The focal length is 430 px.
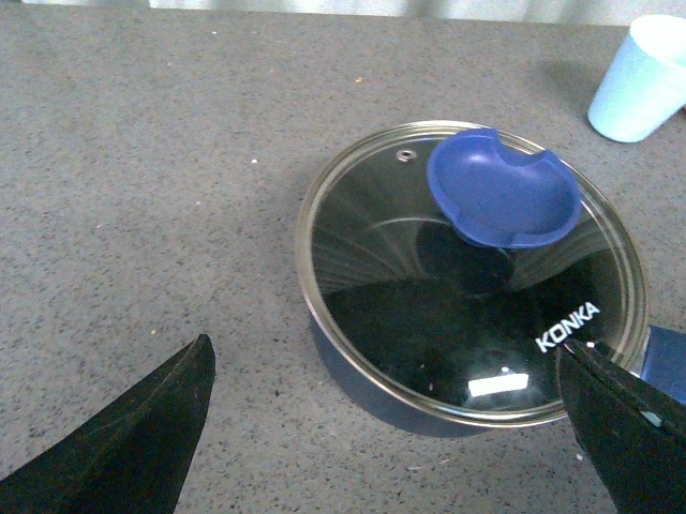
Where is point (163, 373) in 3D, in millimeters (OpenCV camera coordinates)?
(-35, 22, 84)

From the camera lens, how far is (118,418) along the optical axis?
0.072 m

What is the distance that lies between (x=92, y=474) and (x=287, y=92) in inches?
15.21

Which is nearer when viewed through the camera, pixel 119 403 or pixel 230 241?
pixel 119 403

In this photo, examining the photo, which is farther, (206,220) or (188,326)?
(206,220)

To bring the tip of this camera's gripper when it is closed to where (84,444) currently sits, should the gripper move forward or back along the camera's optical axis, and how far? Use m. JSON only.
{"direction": "back", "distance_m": 0.036}

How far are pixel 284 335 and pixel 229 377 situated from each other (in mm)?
41

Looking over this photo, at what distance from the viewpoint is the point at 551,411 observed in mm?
171

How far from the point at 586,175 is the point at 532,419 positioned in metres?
0.281

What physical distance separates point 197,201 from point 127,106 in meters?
0.134

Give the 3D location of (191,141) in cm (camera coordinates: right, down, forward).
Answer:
(-12.5, -10.1, 35.5)

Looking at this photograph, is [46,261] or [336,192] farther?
[46,261]

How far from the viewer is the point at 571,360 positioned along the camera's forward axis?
0.095m

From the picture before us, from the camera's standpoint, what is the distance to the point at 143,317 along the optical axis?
268mm

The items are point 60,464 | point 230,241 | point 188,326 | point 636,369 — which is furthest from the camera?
point 230,241

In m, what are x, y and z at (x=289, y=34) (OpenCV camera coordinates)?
(-0.055, -0.242, 0.450)

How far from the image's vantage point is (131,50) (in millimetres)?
419

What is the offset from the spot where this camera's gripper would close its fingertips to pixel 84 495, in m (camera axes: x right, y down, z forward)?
(-0.045, 0.011, -0.043)

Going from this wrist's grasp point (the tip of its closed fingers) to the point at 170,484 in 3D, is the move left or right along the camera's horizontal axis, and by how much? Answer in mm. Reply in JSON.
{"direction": "left", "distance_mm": 42}

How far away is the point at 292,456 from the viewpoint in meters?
0.232

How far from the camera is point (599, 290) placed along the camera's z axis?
0.202m

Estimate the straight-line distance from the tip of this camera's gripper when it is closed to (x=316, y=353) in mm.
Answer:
168

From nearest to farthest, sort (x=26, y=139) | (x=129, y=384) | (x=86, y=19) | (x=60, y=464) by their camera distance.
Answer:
(x=60, y=464)
(x=129, y=384)
(x=26, y=139)
(x=86, y=19)

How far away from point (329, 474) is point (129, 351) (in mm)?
138

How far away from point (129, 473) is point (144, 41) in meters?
0.474

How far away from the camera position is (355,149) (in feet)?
0.788

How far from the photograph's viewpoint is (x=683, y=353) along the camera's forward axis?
20.2cm
